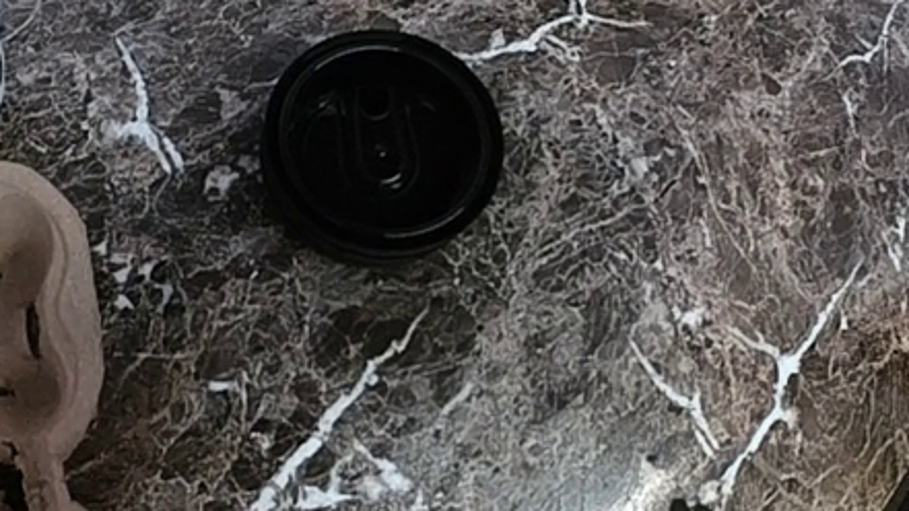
Any idea how wide the black round lid seen at (384, 147) is?
A) 8.9 centimeters B) 4.2 centimeters
A
